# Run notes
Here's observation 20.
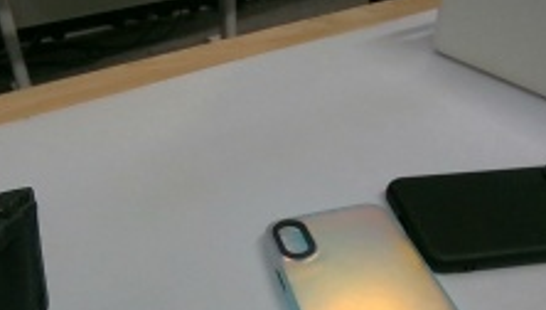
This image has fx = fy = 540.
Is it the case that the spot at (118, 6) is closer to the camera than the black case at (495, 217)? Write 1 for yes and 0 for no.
0

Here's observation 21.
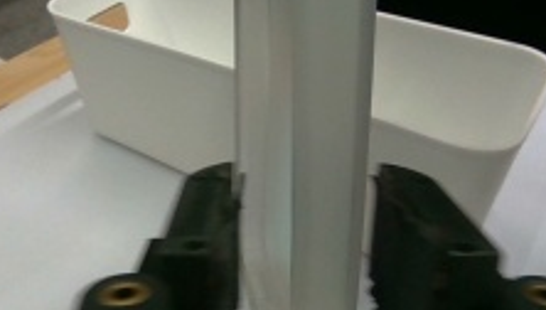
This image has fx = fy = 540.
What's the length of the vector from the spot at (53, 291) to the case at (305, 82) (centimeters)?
25.4 cm

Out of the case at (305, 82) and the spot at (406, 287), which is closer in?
the case at (305, 82)

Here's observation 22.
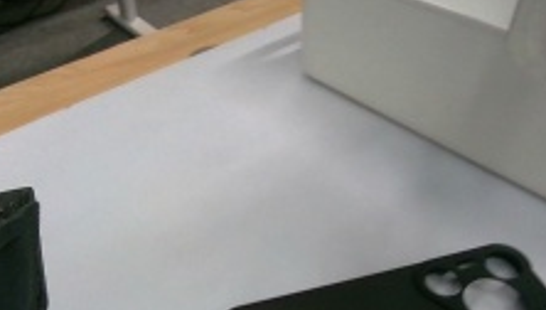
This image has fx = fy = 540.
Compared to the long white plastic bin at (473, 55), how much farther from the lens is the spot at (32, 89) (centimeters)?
14.3 cm

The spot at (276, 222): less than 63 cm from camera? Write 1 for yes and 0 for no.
1

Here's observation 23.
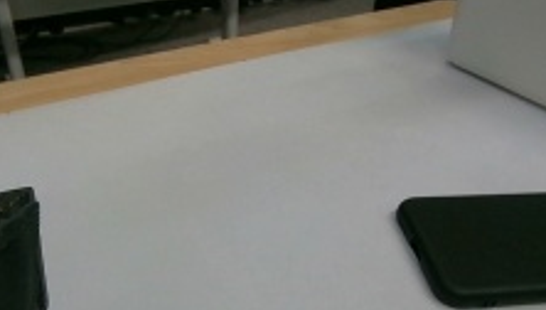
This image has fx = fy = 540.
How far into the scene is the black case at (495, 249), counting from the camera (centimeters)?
27.4 cm

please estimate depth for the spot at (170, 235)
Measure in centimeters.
28.3 cm

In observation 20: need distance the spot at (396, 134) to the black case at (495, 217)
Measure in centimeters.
11.4 cm

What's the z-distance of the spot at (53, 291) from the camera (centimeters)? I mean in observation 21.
27.4 cm

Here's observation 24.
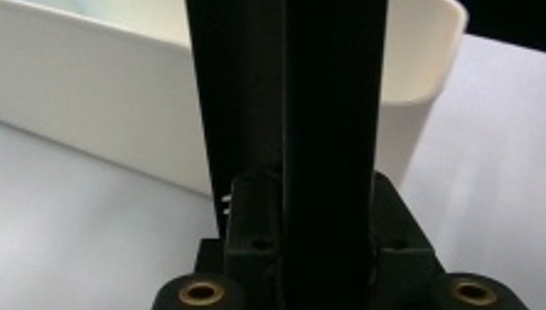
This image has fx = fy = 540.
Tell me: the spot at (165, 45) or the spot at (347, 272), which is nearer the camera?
the spot at (347, 272)

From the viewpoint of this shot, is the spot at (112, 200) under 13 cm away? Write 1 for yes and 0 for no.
0

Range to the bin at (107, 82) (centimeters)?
25.4 cm

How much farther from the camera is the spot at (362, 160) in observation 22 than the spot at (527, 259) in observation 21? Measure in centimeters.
6.3 cm

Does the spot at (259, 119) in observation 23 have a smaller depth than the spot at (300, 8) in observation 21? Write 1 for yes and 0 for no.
0

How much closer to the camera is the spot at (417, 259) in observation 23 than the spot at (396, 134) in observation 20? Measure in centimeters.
12.3 cm

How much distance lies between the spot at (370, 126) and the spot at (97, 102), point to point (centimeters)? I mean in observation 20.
22.0 cm

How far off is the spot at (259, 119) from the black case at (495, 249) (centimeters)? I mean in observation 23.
18.8 cm

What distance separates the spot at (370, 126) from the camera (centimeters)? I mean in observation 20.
41.0 cm

